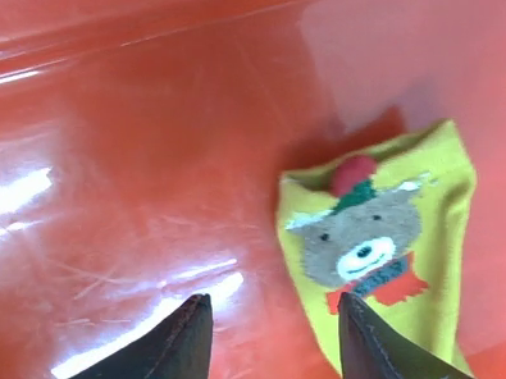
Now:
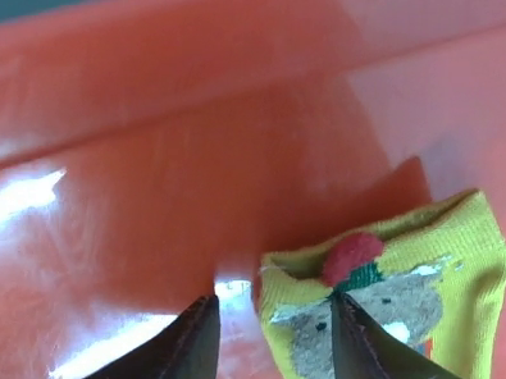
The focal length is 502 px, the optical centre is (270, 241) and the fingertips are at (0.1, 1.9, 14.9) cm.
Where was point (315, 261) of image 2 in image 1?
[324, 177]
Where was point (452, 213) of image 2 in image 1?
[430, 136]
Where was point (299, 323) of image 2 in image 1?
[308, 232]
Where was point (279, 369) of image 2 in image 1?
[290, 272]
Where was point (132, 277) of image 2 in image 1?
[173, 185]
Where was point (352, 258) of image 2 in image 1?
[353, 175]
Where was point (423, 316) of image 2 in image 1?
[406, 232]
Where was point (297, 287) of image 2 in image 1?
[310, 197]
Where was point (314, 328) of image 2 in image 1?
[319, 237]
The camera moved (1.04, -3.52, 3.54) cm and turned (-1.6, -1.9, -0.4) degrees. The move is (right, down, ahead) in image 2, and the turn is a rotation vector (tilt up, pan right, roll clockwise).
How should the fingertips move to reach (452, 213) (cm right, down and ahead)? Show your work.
Match in image 1: (430, 136)
Lens distortion: small
Corrected for the turn = (430, 136) rotated by (1.6, 1.9, 0.4) degrees = (450, 121)
Parallax in y = 121 − 213 = -92 px
Pixels from centre = 121 − 241 = -120 px
Depth = (focal length × move down − pixels from centre × move ahead) ÷ parallax = (502 × (-3.52) − (-120) × 3.54) ÷ (-92) = (-1767.04 − (-424.8)) ÷ (-92) = -1342.24 ÷ (-92) = 14.6 cm
Right of the camera = (x − centre x) × depth ÷ focal length = (452 − 270) × 14.6 ÷ 502 = 5.3 cm
Down from the camera = (y − centre y) × depth ÷ focal length = (213 − 241) × 14.6 ÷ 502 = -0.8 cm
Offset = (right, down, depth) − fingertips = (5.3, -0.8, 14.6) − (0.1, 1.9, 14.9) = (5.2, -2.7, -0.3) cm
Is that point where the fingertips would close? no
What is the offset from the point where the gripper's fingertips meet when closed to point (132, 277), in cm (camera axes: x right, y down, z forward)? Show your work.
Match in image 1: (173, 185)
Lens distortion: small
Corrected for the turn = (173, 185) rotated by (1.6, 1.9, 0.4) degrees = (190, 171)
Parallax in y = 171 − 277 = -106 px
Pixels from centre = 171 − 241 = -70 px
Depth = (focal length × move down − pixels from centre × move ahead) ÷ parallax = (502 × (-3.52) − (-70) × 3.54) ÷ (-106) = (-1767.04 − (-247.8)) ÷ (-106) = -1519.24 ÷ (-106) = 14.3 cm
Right of the camera = (x − centre x) × depth ÷ focal length = (132 − 270) × 14.3 ÷ 502 = -3.9 cm
Down from the camera = (y − centre y) × depth ÷ focal length = (277 − 241) × 14.3 ÷ 502 = 1.0 cm
Offset = (right, down, depth) − fingertips = (-3.9, 1.0, 14.3) − (0.1, 1.9, 14.9) = (-4.0, -0.9, -0.6) cm
Is that point where the fingertips would close? maybe
